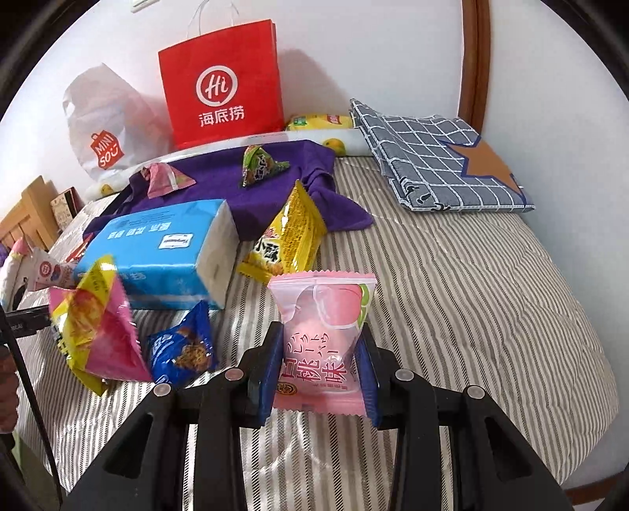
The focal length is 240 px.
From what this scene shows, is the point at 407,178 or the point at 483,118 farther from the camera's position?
the point at 483,118

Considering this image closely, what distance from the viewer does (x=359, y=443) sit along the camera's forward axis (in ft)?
0.369

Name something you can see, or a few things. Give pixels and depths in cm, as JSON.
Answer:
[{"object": "peach snack packet", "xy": [320, 342], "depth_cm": 10.3}]

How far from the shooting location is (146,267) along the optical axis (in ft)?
0.454

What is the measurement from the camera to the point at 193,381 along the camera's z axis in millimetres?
136

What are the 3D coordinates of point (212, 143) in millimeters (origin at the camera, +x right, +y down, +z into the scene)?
(-193, -224, 365)

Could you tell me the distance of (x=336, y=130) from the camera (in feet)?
1.256

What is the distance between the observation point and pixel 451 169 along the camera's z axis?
1.009ft

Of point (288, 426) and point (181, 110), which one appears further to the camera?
point (181, 110)

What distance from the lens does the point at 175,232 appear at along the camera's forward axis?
15.7cm

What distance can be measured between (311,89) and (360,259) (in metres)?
0.458

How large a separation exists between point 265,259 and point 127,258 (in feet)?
0.375

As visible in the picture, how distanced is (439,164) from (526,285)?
0.730ft

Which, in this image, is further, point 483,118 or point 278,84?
point 483,118

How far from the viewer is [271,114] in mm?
374

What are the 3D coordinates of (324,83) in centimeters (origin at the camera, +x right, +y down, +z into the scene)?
(1.1, -41.6, 43.0)

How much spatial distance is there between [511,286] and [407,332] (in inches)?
5.32

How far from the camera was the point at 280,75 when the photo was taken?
0.409m
